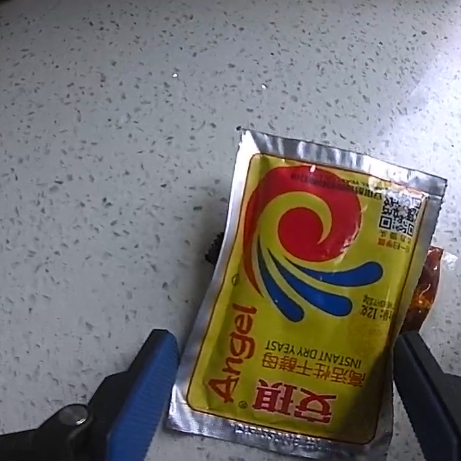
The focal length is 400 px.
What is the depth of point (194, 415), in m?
0.11
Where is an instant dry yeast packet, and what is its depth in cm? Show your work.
Location: (284, 365)
Opposite edges: (212, 279), (402, 320)
Apparent span = sqrt((402 - 212)^2 + (320 - 279)^2) = 194 px
Physical span ≈ 6.0 cm
Distance from the camera = focal length * physical span / apparent span = 400 * 6.0 / 194 = 12.4 cm
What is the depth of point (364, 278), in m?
0.12
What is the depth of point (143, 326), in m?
0.12
